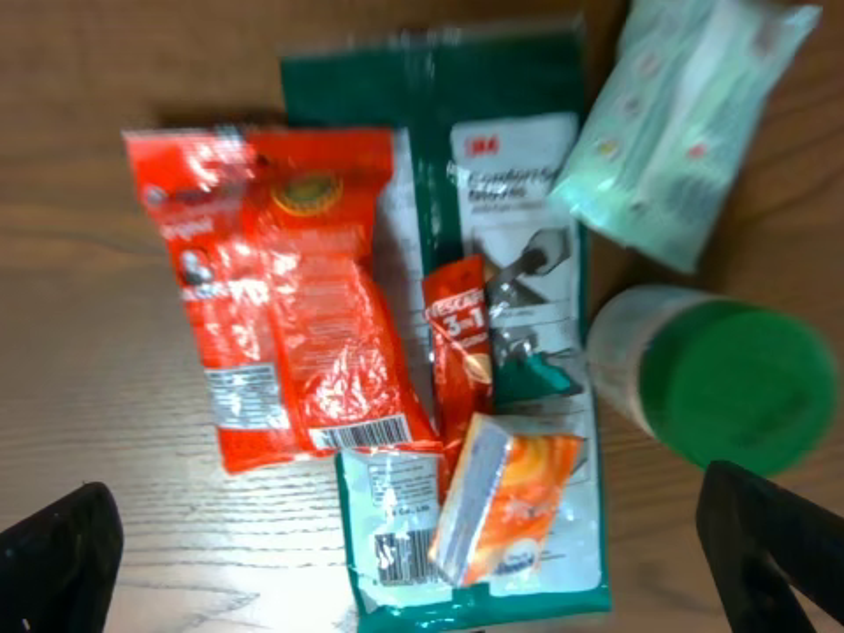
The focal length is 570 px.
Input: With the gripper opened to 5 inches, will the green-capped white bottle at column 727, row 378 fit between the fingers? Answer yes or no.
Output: yes
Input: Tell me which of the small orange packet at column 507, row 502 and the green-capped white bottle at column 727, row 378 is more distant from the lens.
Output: The small orange packet sits farther back.
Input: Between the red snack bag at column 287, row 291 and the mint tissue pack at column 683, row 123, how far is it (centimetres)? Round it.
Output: It comes to 19 centimetres.
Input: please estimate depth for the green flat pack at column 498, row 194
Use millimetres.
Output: Around 264 millimetres.
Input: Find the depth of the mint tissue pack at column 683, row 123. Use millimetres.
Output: Around 251 millimetres.
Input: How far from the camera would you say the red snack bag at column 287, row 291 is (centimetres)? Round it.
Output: About 24 centimetres.
